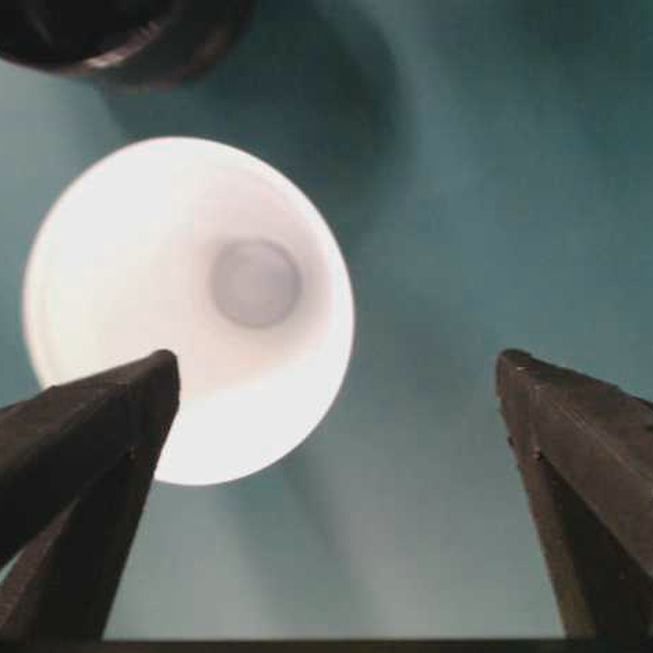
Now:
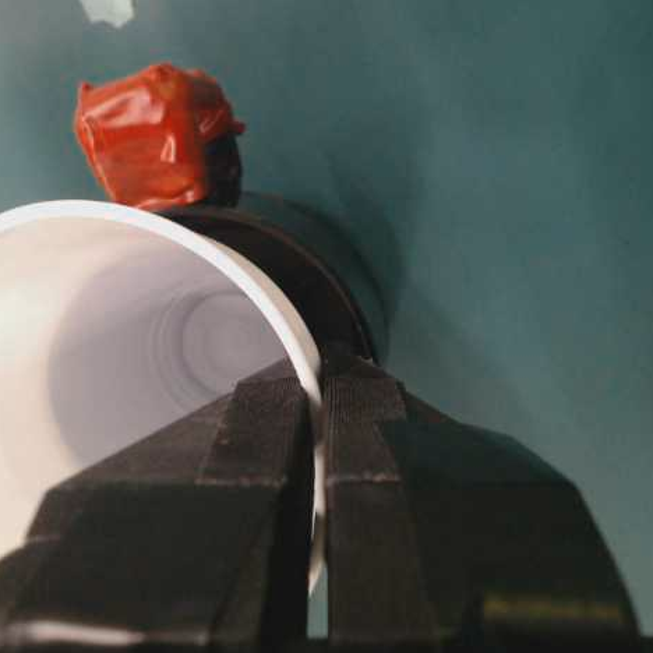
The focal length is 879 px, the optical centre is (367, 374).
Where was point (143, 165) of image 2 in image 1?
out of view
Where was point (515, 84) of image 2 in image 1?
out of view
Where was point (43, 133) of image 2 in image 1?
out of view
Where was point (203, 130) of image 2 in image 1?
out of view
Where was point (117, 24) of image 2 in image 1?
out of view
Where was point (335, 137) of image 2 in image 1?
out of view
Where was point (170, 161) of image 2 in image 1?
out of view
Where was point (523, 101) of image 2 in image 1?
out of view
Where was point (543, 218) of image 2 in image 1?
out of view
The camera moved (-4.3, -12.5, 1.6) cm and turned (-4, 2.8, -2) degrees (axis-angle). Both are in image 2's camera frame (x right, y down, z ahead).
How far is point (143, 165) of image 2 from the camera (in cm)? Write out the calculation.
Match in image 1: out of view, so can't triangulate
Depth: about 15.8 cm
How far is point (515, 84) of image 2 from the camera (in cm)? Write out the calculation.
Match in image 1: out of view, so can't triangulate
Depth: about 21.2 cm
